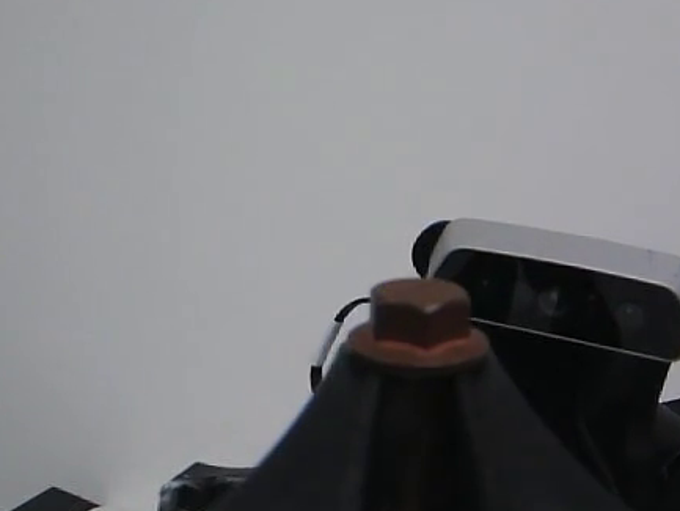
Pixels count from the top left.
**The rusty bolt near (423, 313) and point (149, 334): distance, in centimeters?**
62.6 centimeters

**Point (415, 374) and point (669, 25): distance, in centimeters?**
47.5 centimeters

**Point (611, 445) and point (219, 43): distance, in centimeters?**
47.1 centimeters

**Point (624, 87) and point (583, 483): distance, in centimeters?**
48.7 centimeters

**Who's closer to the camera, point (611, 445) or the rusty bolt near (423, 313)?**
the rusty bolt near (423, 313)

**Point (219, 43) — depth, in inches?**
23.8 inches

